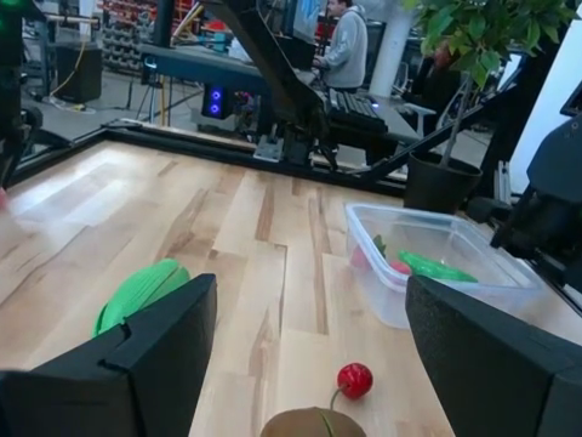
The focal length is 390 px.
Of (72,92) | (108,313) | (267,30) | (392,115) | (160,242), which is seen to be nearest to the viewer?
(108,313)

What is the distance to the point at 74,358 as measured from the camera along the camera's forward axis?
0.196ft

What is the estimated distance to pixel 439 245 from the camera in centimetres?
54.8

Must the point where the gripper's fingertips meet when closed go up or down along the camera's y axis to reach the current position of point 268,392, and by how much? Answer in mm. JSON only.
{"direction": "down", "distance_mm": 104}

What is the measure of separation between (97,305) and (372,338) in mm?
245

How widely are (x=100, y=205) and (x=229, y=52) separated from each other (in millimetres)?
867

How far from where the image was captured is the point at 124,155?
669 mm

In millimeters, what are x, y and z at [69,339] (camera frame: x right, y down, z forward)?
(-164, 89, 283)

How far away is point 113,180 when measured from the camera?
569 millimetres

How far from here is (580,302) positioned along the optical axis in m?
0.511

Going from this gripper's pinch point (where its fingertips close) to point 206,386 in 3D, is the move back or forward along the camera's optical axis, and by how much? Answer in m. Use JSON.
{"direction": "forward", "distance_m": 0.165}

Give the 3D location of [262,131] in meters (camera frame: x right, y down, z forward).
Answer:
(-0.072, -0.215, 0.979)

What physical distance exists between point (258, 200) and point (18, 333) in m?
0.380

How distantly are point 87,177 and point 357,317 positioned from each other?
1.386ft

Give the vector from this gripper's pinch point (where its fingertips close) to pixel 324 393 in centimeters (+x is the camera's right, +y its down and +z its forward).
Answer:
(1.8, 10.9, 17.8)

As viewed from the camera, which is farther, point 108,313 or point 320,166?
point 320,166

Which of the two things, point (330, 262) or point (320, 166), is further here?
point (320, 166)

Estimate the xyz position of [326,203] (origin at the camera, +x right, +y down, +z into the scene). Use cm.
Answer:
(5.8, -2.5, 65.5)

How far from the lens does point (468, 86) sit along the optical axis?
605 millimetres

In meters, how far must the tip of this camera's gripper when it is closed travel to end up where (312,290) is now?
0.312

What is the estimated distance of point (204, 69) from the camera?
3.423 ft

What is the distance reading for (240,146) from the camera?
0.801 meters

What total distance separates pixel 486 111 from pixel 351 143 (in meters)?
0.357

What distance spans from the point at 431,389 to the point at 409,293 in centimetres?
25.7

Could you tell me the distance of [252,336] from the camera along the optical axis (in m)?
0.332

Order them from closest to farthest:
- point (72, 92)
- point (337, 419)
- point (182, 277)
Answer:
point (337, 419), point (182, 277), point (72, 92)

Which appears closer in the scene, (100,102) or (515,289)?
(515,289)
